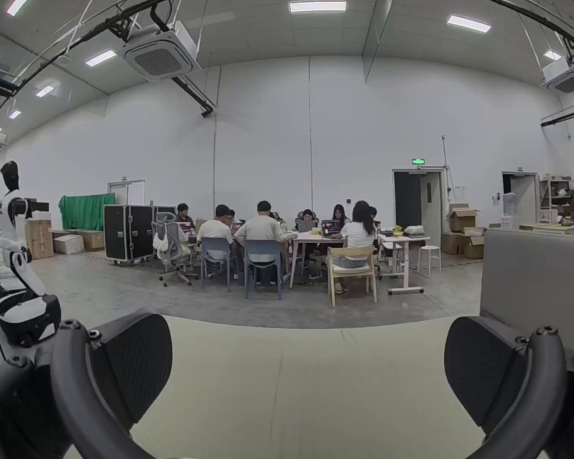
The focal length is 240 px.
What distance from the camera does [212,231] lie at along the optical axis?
3477 mm

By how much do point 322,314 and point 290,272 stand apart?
1.456m

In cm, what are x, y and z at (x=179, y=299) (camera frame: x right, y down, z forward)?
(-144.7, 96.4, 305.3)

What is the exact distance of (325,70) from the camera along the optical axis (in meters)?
5.649

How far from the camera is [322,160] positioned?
5.868m

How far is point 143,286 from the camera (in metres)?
3.458

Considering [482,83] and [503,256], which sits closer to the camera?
[503,256]

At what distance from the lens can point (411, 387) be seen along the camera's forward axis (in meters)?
0.693

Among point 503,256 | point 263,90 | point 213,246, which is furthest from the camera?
point 263,90

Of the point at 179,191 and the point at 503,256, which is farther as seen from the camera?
the point at 179,191

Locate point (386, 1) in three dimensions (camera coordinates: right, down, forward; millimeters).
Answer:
(1670, -3971, 2724)

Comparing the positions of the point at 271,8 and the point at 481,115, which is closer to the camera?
the point at 271,8

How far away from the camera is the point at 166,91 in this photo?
20.509ft

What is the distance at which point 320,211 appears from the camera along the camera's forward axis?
5976mm

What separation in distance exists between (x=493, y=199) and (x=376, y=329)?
22.872ft

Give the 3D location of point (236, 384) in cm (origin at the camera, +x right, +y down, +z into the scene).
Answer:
(-20.6, 60.0, 82.0)

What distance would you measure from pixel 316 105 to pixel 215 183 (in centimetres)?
334.2

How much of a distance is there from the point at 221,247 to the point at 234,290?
2.158 ft

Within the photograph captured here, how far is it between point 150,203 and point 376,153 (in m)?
6.514

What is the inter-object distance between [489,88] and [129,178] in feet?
38.857

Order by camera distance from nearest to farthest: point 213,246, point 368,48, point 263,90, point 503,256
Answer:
1. point 503,256
2. point 213,246
3. point 368,48
4. point 263,90

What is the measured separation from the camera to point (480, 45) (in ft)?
12.431

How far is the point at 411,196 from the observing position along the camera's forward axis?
634.2cm
